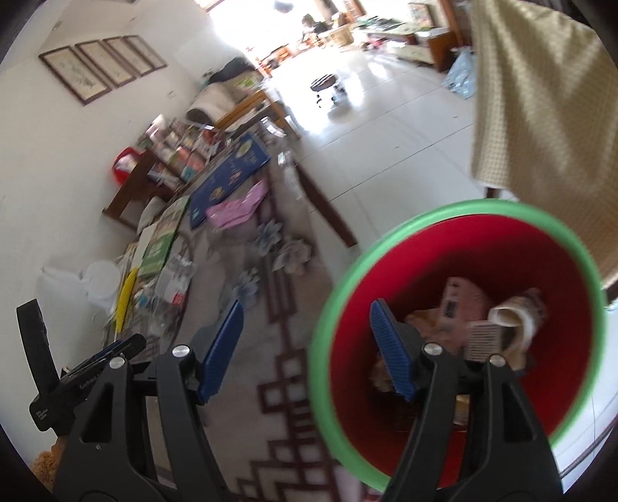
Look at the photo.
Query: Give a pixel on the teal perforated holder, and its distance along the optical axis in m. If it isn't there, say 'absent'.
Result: absent
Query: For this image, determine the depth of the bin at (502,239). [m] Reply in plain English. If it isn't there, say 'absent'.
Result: In camera coordinates, the bin at (502,239) has a depth of 0.17 m.
